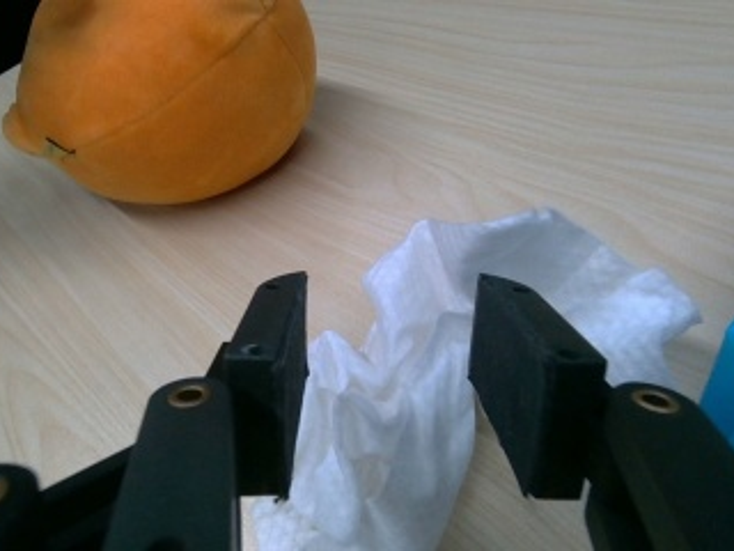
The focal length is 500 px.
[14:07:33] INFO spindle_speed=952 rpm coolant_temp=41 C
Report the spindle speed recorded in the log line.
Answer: The recorded spindle speed is 952 rpm.
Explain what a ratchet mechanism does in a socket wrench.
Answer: It lets the handle swing back freely while driving the fastener in only one direction.
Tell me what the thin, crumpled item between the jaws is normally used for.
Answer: Wiping or cleaning things.
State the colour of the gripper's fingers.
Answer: The gripper's fingers are black.
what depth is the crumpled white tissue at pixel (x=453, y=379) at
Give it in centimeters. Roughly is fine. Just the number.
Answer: 12
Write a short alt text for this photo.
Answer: A two-fingered gripper reaches over a crumpled white tissue on a wooden-looking table, with a round orange plush object nearby.
